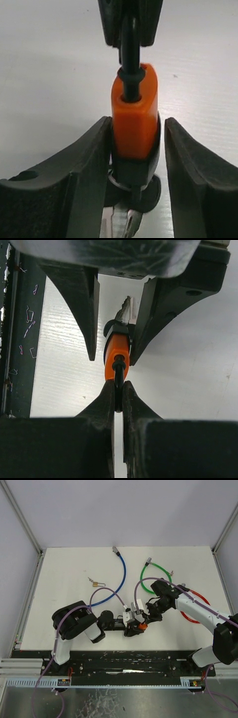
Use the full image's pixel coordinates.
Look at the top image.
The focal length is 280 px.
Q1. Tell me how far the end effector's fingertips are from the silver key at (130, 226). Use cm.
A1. 5.9

